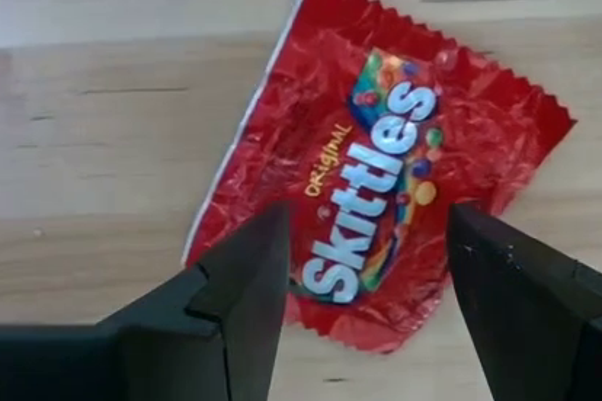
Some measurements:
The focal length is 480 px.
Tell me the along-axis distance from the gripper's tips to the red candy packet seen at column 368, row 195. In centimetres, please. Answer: approx. 0.7 centimetres
